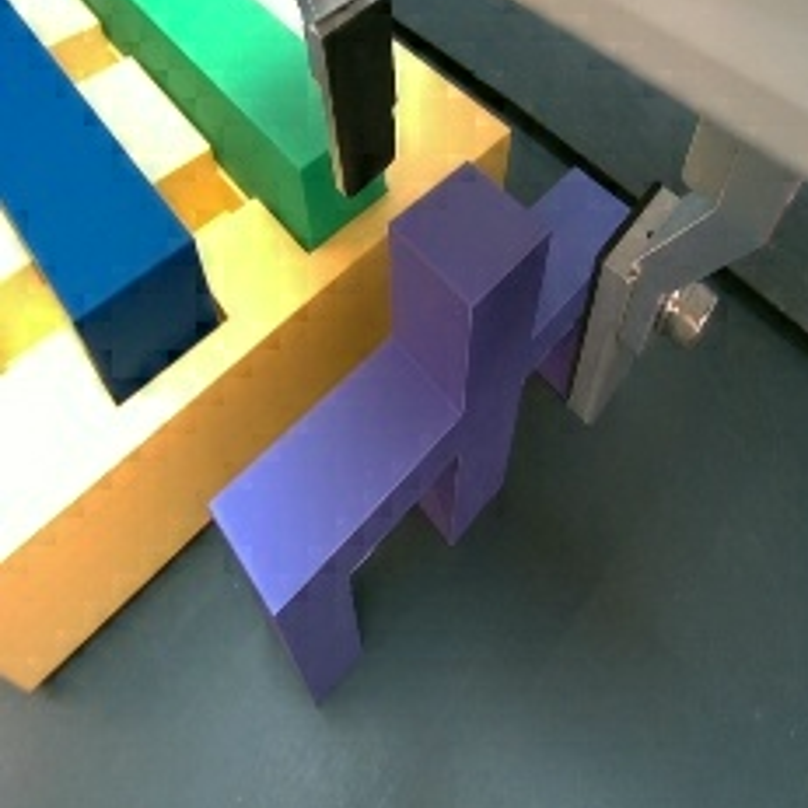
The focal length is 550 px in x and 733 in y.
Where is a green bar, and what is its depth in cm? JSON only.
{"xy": [246, 85], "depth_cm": 19.7}
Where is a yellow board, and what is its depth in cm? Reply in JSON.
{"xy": [99, 494], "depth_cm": 15.7}
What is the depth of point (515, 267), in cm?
13.5
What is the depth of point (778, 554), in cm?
21.0
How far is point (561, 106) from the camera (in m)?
0.308
